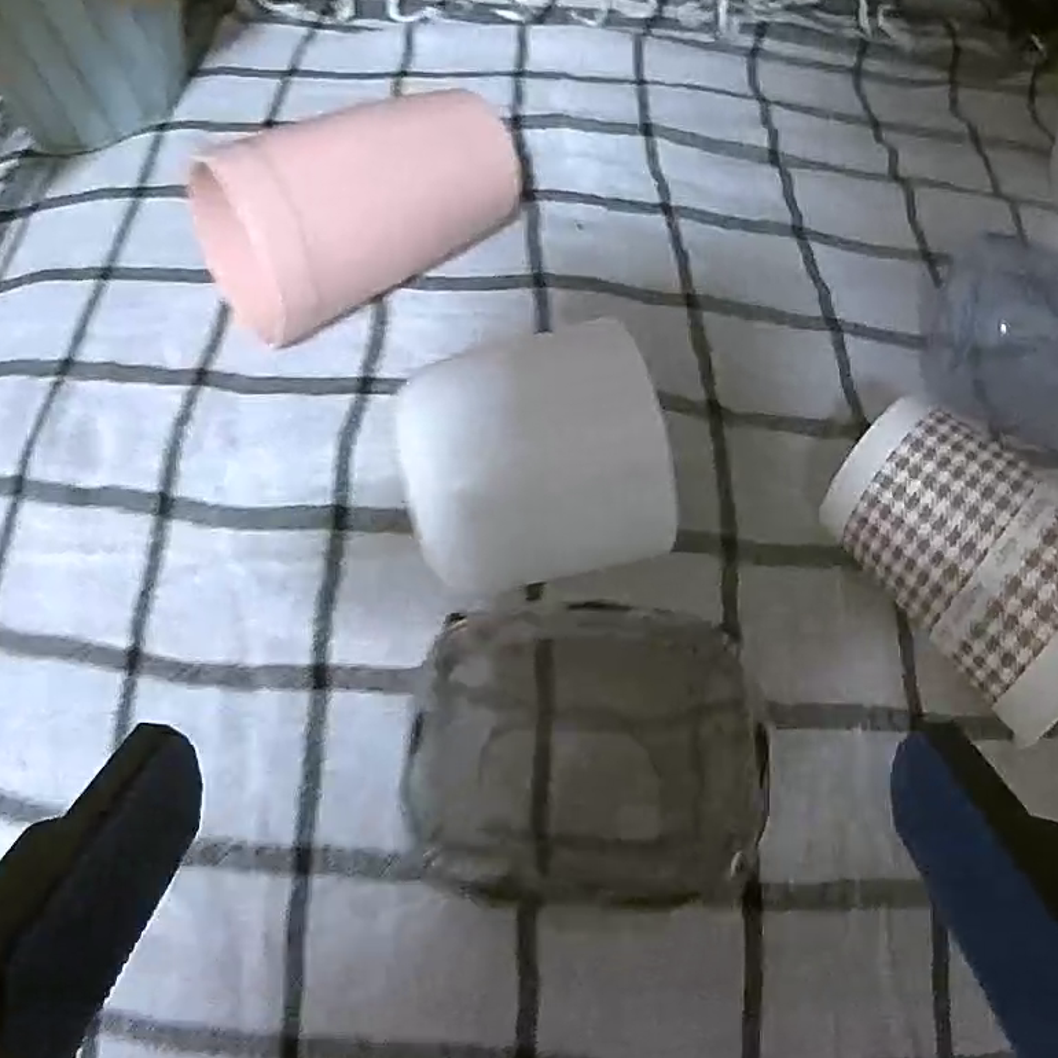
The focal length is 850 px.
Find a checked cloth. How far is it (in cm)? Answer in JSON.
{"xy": [226, 546], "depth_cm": 25.0}
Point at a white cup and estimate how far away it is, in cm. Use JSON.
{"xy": [544, 451], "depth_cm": 20.5}
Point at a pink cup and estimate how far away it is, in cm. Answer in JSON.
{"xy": [355, 213], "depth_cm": 25.9}
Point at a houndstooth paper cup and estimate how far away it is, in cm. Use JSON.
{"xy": [992, 566], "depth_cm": 19.8}
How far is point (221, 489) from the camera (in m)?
0.261
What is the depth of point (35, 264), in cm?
31.5
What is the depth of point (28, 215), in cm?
33.3
